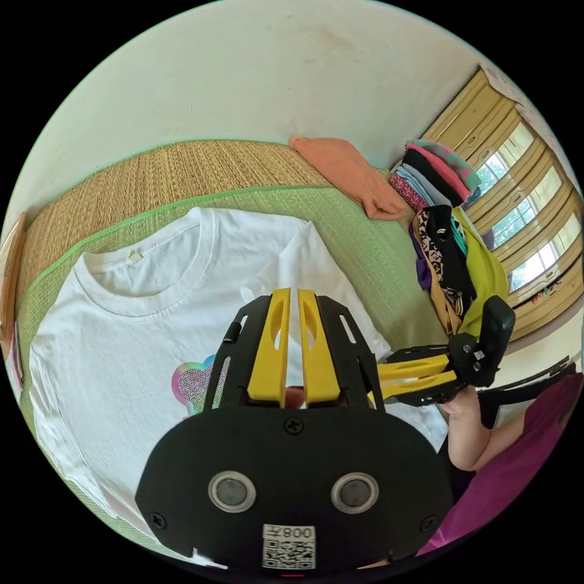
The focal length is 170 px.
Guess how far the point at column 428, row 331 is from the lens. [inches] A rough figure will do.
The point at column 428, row 331 sits about 14 in away.

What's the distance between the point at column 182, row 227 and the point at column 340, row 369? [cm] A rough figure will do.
About 27 cm.

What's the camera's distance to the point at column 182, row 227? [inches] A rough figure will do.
The point at column 182, row 227 sits about 8 in away.

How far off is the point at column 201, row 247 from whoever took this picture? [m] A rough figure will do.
0.22 m from the camera.

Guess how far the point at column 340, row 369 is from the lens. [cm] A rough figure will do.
It's roughly 7 cm from the lens.

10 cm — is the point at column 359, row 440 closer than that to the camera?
yes

